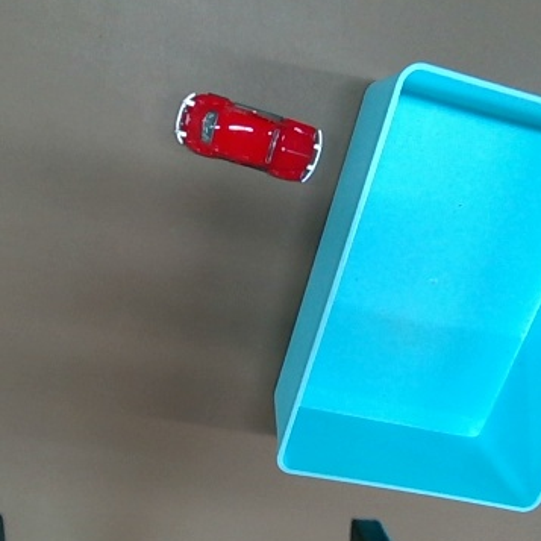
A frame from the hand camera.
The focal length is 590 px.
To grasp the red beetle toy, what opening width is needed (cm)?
4.2
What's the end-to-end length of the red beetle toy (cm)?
11.6
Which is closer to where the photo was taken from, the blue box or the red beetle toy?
red beetle toy
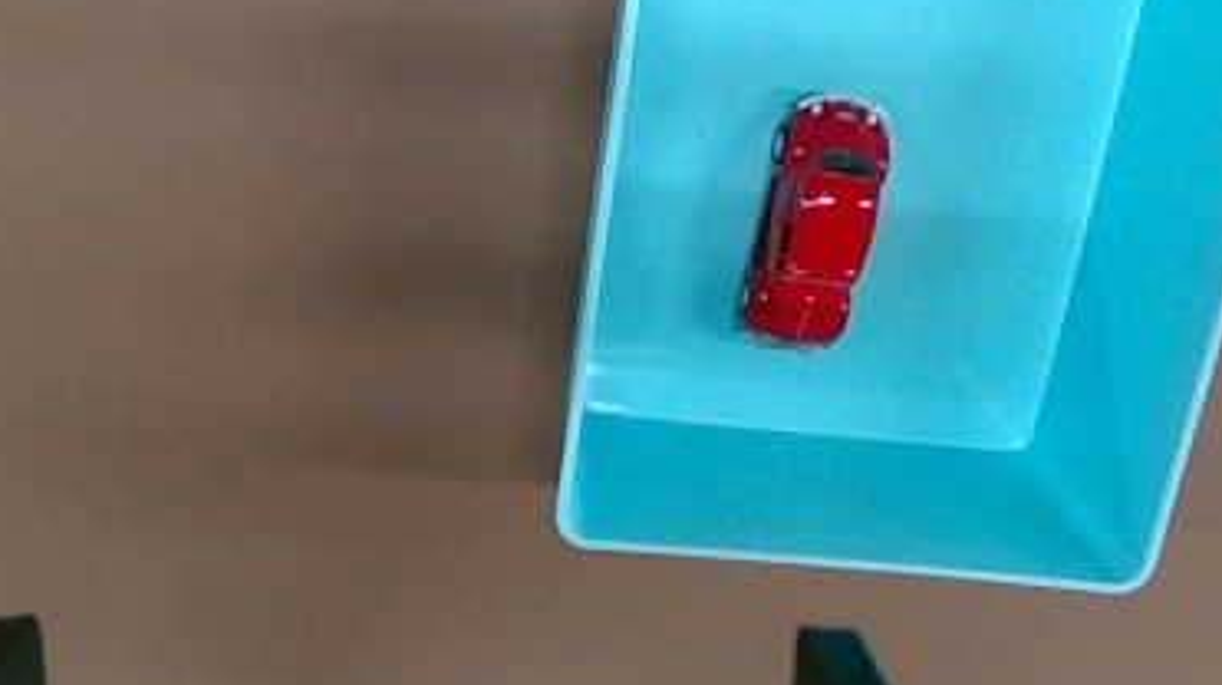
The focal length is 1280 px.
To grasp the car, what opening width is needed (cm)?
4.6
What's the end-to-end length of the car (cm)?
10.6
